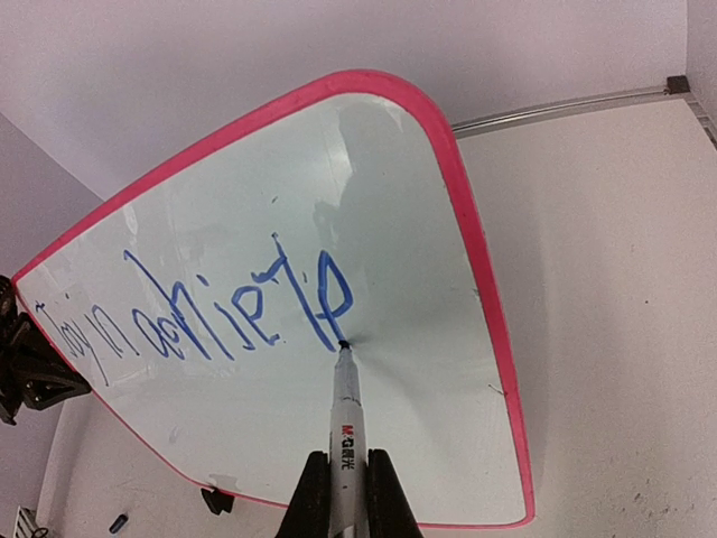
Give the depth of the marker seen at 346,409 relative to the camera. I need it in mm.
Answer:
Somewhere near 103 millimetres.
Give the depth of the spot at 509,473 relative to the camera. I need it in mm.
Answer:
Somewhere near 174 millimetres.
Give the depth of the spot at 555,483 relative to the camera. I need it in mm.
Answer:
Somewhere near 231 millimetres.
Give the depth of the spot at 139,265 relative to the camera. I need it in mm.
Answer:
Somewhere near 167 millimetres.
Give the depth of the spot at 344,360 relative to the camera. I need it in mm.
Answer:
Somewhere near 137 millimetres.
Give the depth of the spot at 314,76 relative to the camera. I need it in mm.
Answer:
Somewhere near 493 millimetres.
